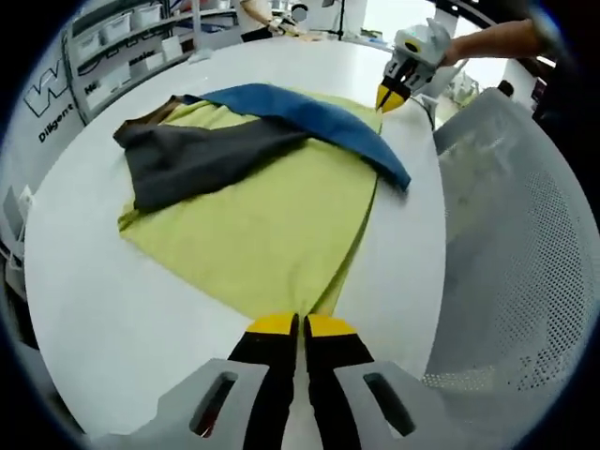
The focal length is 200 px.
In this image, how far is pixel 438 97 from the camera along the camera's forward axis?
0.666 meters

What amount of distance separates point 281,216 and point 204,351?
122 mm

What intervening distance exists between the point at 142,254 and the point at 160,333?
7.4 cm

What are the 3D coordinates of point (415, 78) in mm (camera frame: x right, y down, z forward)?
(182, -238, 219)

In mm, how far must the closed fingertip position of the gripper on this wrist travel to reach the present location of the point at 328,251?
44

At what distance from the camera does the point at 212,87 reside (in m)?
0.341

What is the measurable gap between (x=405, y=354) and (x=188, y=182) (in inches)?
9.38

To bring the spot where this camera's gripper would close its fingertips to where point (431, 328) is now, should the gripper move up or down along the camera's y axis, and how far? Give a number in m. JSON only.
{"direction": "down", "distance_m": 0.033}

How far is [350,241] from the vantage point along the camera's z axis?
0.155m

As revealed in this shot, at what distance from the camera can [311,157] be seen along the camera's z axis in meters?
0.203

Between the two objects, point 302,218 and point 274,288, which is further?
point 302,218

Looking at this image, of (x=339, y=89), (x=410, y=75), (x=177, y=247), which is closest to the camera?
(x=177, y=247)

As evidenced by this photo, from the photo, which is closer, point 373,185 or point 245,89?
point 373,185

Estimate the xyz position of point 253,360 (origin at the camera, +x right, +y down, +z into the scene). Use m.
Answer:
(-0.019, 0.051, 0.060)

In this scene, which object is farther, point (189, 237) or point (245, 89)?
point (245, 89)

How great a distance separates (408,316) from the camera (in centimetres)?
12.5

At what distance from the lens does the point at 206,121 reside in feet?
0.780

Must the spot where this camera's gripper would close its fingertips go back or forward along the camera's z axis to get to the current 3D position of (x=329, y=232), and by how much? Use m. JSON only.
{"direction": "forward", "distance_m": 0.034}

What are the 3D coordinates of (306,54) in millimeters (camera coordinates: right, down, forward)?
(9, -669, 575)

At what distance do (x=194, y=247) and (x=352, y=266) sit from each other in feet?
0.409

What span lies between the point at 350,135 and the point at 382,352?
0.208 metres

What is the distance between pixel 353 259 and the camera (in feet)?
0.484

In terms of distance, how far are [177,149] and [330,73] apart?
439mm

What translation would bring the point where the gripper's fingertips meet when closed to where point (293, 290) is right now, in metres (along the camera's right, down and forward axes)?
(-0.004, -0.005, 0.008)

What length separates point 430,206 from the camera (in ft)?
0.597

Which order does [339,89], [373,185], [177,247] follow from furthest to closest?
1. [339,89]
2. [373,185]
3. [177,247]

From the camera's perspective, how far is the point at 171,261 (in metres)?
0.135
